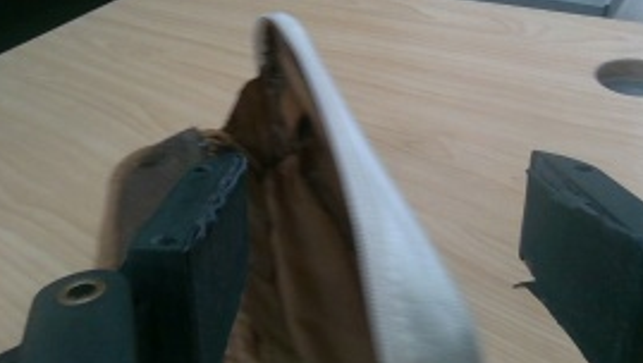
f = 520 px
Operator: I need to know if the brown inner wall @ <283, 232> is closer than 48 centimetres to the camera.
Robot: Yes
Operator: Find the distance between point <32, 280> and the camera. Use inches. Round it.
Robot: 11 inches
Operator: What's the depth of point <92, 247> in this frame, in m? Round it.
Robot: 0.30 metres
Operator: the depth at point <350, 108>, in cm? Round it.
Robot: 36 centimetres
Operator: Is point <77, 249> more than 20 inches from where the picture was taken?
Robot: No
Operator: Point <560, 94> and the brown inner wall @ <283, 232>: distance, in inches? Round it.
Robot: 8 inches
